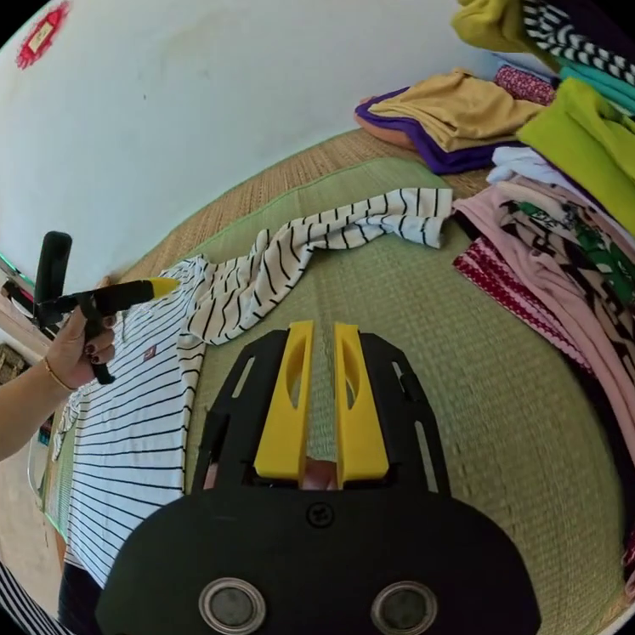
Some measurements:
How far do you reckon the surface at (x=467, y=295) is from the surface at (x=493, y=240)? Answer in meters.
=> 0.061 metres
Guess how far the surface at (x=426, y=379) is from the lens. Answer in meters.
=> 0.179 metres
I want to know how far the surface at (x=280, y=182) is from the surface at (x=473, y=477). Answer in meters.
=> 0.649 metres
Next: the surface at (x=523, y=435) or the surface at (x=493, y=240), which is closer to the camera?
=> the surface at (x=523, y=435)
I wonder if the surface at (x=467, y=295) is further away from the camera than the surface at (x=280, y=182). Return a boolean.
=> false
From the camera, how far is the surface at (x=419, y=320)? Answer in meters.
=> 0.210 metres
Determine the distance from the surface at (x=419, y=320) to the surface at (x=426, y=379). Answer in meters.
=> 0.057 metres
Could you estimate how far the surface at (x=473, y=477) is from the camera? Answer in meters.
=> 0.123 metres
